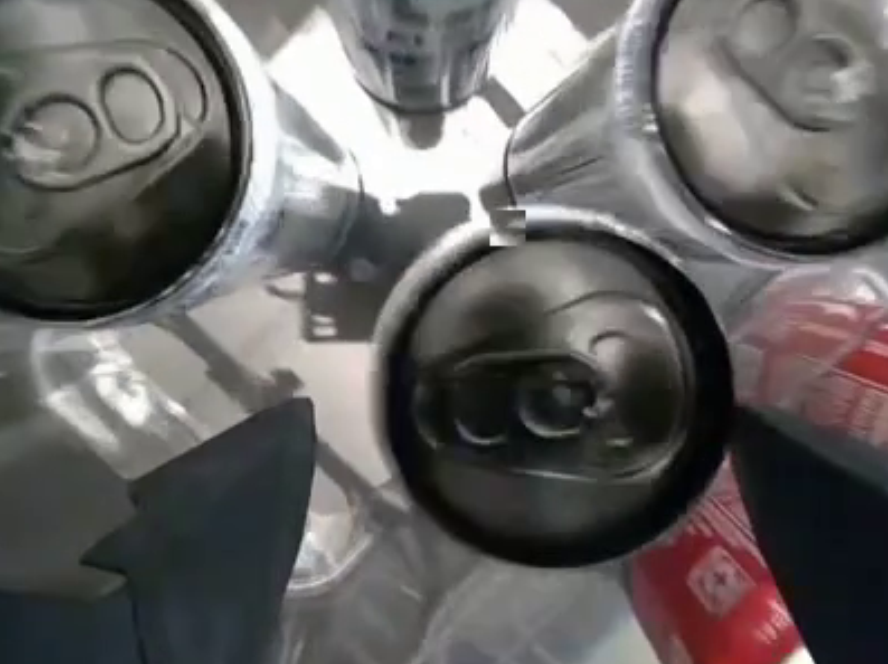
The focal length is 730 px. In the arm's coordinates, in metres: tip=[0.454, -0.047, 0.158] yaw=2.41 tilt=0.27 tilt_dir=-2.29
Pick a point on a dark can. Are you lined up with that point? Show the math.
Dark can: pixel (555, 385)
Going straight down, the gripper lands at: (525, 419)
Error right in the image ≈ 0.004 m
Error up in the image ≈ 0.006 m
Image right, in the arm's axes = (cos(yaw), sin(yaw)) = (cos(2.41), sin(2.41)) = (-0.744, 0.668)
Image up, in the arm's axes = (-sin(yaw), cos(yaw)) = (-0.668, -0.744)
Move = error right × image right + error up × image up = 0.004 × (-0.744, 0.668) + 0.006 × (-0.668, -0.744) = (-0.007, -0.002) m
Goal = tip + move = (0.454, -0.047) + (-0.007, -0.002) = (0.447, -0.049) m
Length of the move = √((-0.007)² + (-0.002)²) = 0.007 m
Lined up (within 0.02 m)? 0.007 < 0.02, so yes
